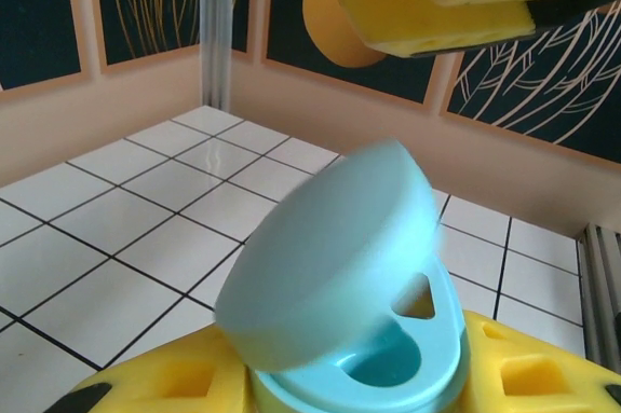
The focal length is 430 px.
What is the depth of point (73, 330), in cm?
37.8
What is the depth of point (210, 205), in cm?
56.7
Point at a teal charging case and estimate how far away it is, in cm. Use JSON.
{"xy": [339, 310], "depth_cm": 5.6}
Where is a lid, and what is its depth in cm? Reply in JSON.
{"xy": [320, 275], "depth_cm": 5.9}
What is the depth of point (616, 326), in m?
0.501
